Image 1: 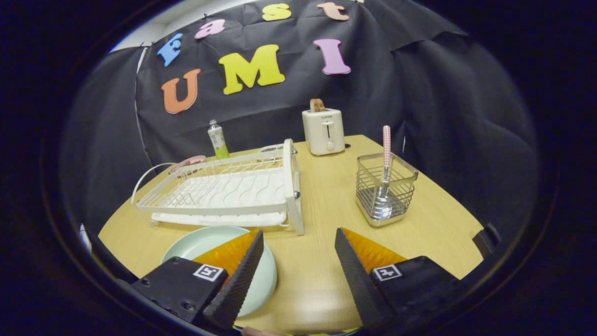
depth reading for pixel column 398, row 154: 35.2 inches
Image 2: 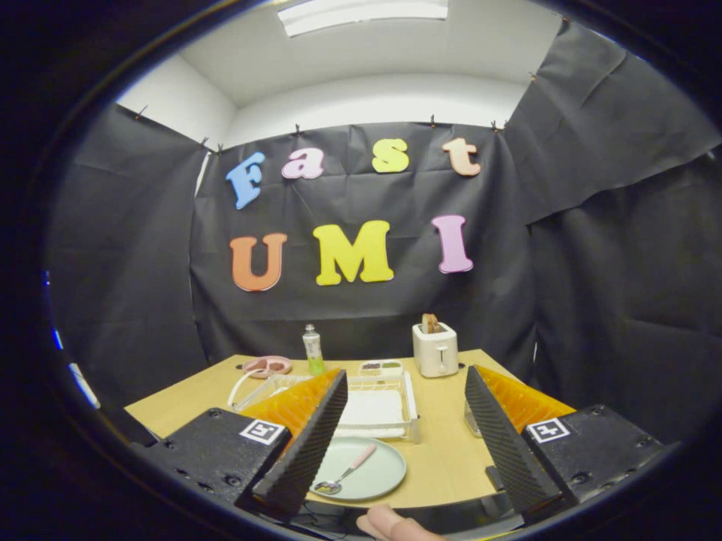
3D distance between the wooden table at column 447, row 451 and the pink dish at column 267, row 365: 30.1 inches
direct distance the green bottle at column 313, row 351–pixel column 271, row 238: 25.3 inches
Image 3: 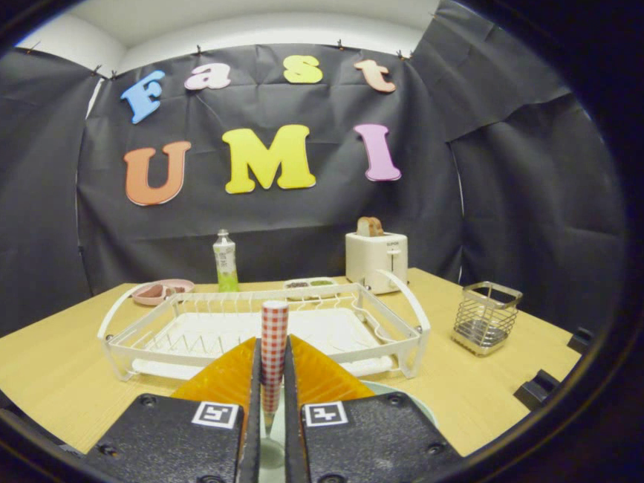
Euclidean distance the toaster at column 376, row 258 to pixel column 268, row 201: 19.0 inches
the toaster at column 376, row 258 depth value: 23.3 inches
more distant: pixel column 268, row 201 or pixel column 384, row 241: pixel column 268, row 201
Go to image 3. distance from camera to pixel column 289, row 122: 33.9 inches
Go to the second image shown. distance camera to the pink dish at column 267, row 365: 33.4 inches
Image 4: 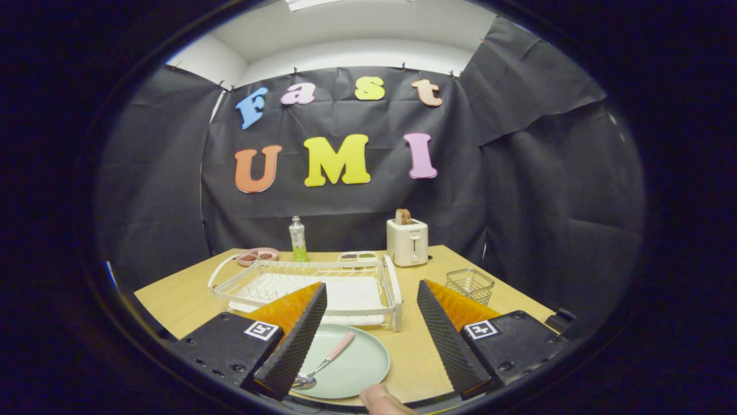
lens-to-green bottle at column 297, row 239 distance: 26.2 inches
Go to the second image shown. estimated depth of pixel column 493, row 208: 40.4 inches
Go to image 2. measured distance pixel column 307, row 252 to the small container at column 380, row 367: 25.5 inches
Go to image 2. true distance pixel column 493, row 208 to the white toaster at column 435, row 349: 33.1 inches
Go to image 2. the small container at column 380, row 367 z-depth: 31.7 inches
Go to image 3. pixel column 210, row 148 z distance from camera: 31.4 inches
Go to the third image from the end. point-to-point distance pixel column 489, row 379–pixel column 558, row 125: 41.6 inches
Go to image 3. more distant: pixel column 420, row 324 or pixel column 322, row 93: pixel column 322, row 93
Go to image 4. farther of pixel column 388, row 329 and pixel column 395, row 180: pixel column 395, row 180
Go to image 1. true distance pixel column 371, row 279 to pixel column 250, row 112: 34.5 inches
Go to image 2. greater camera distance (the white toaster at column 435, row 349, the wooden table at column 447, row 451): the white toaster
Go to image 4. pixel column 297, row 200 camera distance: 35.6 inches
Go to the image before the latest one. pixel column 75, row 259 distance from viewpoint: 23.6 inches
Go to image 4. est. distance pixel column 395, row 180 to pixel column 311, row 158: 18.4 inches
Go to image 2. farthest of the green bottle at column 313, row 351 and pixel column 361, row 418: the green bottle at column 313, row 351
